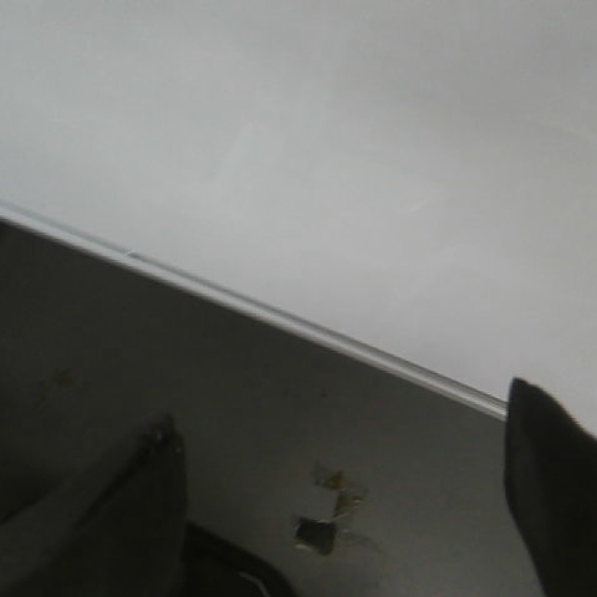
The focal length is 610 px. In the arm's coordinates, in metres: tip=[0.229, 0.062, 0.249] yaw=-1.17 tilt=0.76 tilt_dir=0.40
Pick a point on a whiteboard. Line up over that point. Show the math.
Whiteboard: at (379, 148)
Going straight down, the gripper lands at: (354, 539)
Gap right in the image ~ 0.020 m
Gap up in the image ~ 0.188 m
Image right, in the arm's axes = (cos(yaw), sin(yaw)) = (cos(-1.17), sin(-1.17)) = (0.390, -0.921)
Image up, in the arm's axes = (-sin(yaw), cos(yaw)) = (0.921, 0.390)
Move = gap right * image right + gap up * image up = 0.020 * (0.390, -0.921) + 0.188 * (0.921, 0.390) = (0.181, 0.055) m
Goal = tip + move = (0.229, 0.062) + (0.181, 0.055) = (0.410, 0.117) m
Length of the move = sqrt(0.181**2 + 0.055**2) = 0.189 m
Lined up before the move (within 0.02 m)? 0.189 >= 0.02, so no
